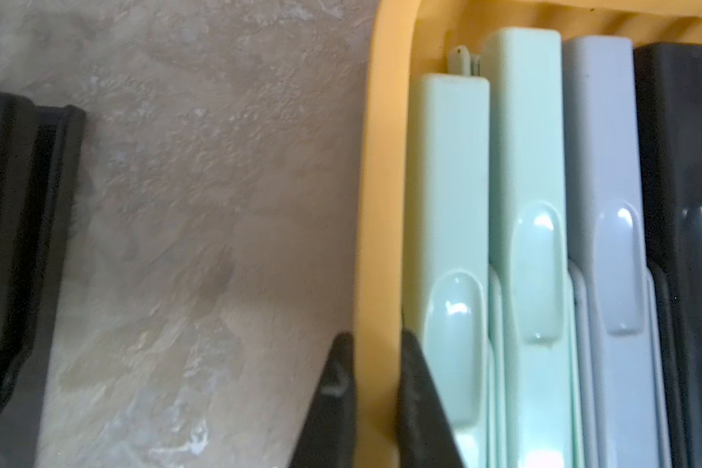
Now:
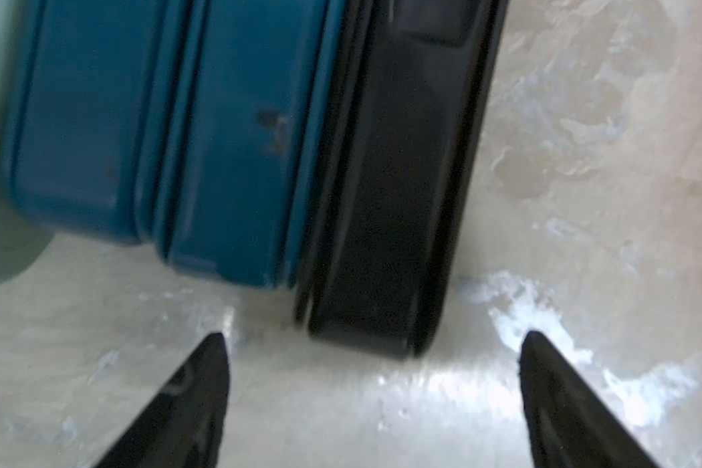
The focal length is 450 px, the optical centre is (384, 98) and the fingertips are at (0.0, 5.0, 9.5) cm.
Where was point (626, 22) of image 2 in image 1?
[196, 347]
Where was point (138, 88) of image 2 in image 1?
out of view
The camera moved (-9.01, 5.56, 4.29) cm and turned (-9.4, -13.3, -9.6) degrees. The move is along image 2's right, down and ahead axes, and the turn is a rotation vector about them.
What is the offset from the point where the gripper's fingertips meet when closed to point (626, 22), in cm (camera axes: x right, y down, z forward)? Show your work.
Same point in image 1: (196, 347)
Lens distortion: small
Without the rotation = (196, 347) rotated by (9.4, 13.3, 9.6) degrees = (290, 223)
Shift in x = 290 - 626 = -336 px
Pixels from centre = 290 - 384 = -94 px
Depth = (focal length · move right - pixels from centre · move ahead) / shift = (450 · (-9.01) - (-94) · 4.29) / (-336) = (-4054.5 - (-403.26)) / (-336) = -3651.24 / (-336) = 10.9 cm
Right of the camera = (x - centre x) · depth / focal length = (626 - 384) · 10.9 / 450 = 5.9 cm
Down from the camera = (y - centre y) · depth / focal length = (22 - 98) · 10.9 / 450 = -1.8 cm
From the fingertips = (right, down, depth) - fingertips = (5.9, -1.8, 10.9) - (0.0, 5.0, 9.5) = (5.9, -6.8, 1.4) cm
Would closing now pinch that exact spot? no
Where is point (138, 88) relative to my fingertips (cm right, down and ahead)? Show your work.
Same point in image 1: out of view, so can't triangulate
Estimated depth ≈ 7.7 cm
Right of the camera = (x - centre x) · depth / focal length = (138 - 384) · 7.7 / 450 = -4.2 cm
Down from the camera = (y - centre y) · depth / focal length = (88 - 98) · 7.7 / 450 = -0.2 cm
From the fingertips = (right, down, depth) - fingertips = (-4.2, -0.2, 7.7) - (0.0, 5.0, 9.5) = (-4.2, -5.2, -1.8) cm
Would closing now pinch that exact spot? no
